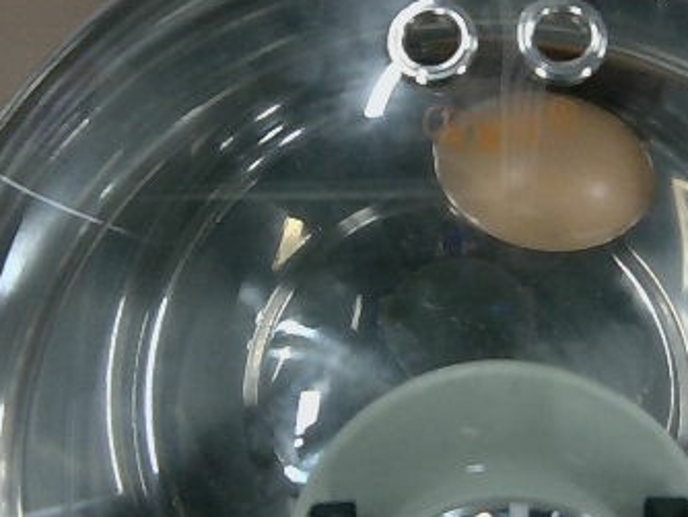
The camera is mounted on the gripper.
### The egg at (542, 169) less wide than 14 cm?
yes

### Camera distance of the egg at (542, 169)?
0.259 m

